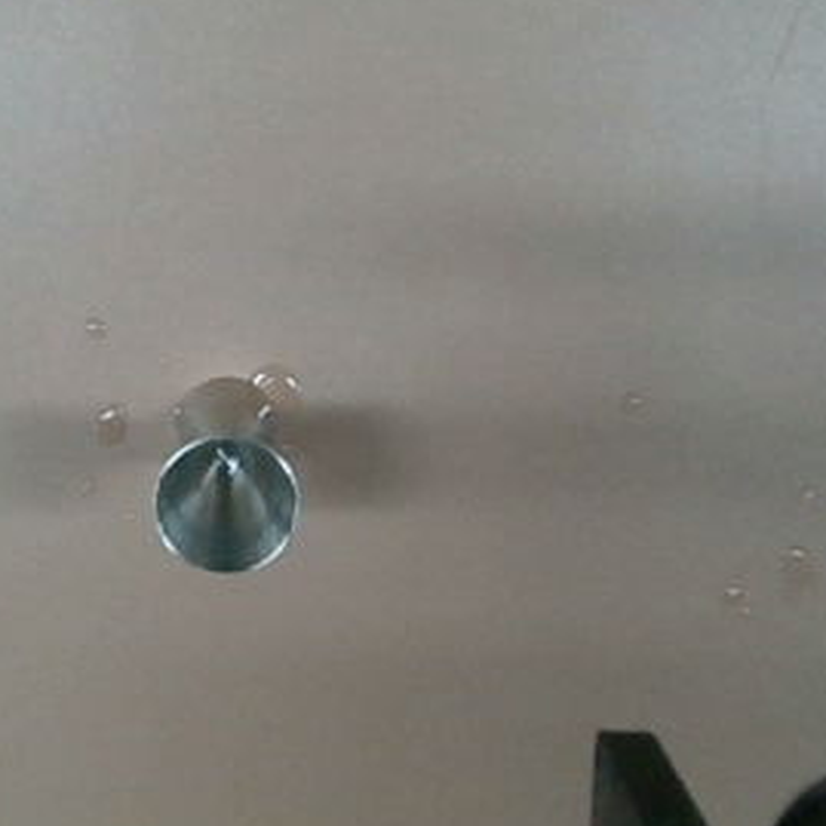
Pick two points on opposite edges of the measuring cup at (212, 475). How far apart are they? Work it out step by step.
True size ≈ 4.4 cm
Edges: (161, 475), (293, 475)
Size in the image = 293 - 161 = 132 px
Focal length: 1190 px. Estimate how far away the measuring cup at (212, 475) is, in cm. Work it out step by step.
Depth = focal length · true size / size in the image = 1190 · 4.4 / 132 = 39.7 cm
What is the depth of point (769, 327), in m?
0.520
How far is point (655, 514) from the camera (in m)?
0.530
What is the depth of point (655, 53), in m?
0.496
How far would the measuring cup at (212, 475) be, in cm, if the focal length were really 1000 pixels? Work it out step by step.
Depth = focal length · true size / size in the image = 1000 · 4.4 / 132 = 33.3 cm
